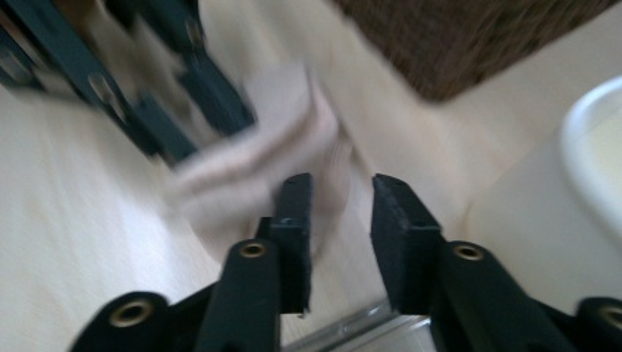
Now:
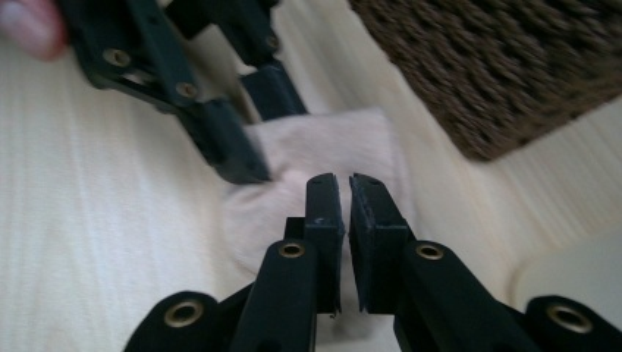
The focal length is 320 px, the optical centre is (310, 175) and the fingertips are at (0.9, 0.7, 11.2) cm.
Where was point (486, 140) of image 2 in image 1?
[432, 79]
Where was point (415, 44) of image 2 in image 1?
out of view
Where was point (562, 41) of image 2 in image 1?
out of view
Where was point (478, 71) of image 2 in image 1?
[412, 10]
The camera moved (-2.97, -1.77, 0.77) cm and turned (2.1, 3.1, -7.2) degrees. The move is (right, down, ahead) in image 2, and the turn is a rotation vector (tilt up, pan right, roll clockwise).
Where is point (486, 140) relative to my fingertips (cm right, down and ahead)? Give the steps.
Same point in image 1: (432, 79)
Lens distortion: small
With the camera's turn undone = (432, 79) rotated by (-2.1, -3.1, 7.2) degrees = (422, 108)
Disparity in x = 422 - 486 = -64 px
Pixels from centre = 422 - 310 = 112 px
Depth = (focal length * move right - pixels from centre * move ahead) / disparity = (320 * (-2.97) - 112 * 0.77) / (-64) = (-950.4 - 86.24) / (-64) = -1036.64 / (-64) = 16.2 cm
Right of the camera = (x - centre x) * depth / focal length = (486 - 310) * 16.2 / 320 = 8.9 cm
Down from the camera = (y - centre y) * depth / focal length = (140 - 175) * 16.2 / 320 = -1.8 cm
Offset = (right, down, depth) - fingertips = (8.9, -1.8, 16.2) - (0.9, 0.7, 11.2) = (8.0, -2.5, 5.0) cm
Is that point where the fingertips would close? no
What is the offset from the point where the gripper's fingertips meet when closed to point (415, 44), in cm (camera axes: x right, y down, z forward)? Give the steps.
Same point in image 1: out of view, so can't triangulate
Estimated depth ≈ 17.8 cm
Right of the camera = (x - centre x) * depth / focal length = (415 - 310) * 17.8 / 320 = 5.8 cm
Down from the camera = (y - centre y) * depth / focal length = (44 - 175) * 17.8 / 320 = -7.3 cm
Offset = (right, down, depth) - fingertips = (5.8, -7.3, 17.8) - (0.9, 0.7, 11.2) = (4.9, -8.0, 6.6) cm
Is that point where the fingertips would close? no
